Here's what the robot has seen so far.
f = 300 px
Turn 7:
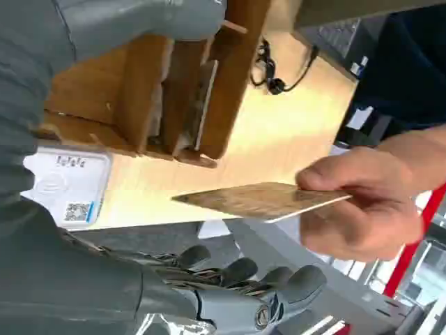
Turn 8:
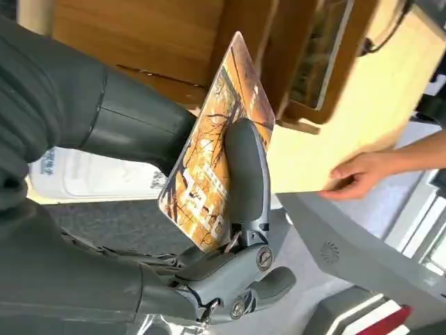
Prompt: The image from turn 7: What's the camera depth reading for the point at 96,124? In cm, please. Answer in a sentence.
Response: The distance from the camera to the point at 96,124 is 24.3 centimeters.

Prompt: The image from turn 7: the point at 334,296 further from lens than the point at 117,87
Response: Yep.

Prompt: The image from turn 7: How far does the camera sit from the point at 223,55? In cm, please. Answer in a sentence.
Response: The point at 223,55 has a depth from the camera of 23.1 centimeters.

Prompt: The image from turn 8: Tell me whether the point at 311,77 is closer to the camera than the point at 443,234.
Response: Yep.

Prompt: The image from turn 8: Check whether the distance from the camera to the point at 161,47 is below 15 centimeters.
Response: Nope.

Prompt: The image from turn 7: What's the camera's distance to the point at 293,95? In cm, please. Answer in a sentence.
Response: Measured from the camera, the point at 293,95 is 47.9 centimeters away.

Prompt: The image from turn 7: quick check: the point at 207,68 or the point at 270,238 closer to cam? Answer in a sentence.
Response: Measured from the camera, the closer of the point at 207,68 and the point at 270,238 is the point at 207,68.

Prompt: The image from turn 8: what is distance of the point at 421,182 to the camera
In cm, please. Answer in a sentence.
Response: The point at 421,182 lies at roughly 292.2 centimeters from the camera.

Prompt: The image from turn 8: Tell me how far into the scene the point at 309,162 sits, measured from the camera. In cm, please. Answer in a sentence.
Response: The camera is separated from the point at 309,162 by 45.3 centimeters.

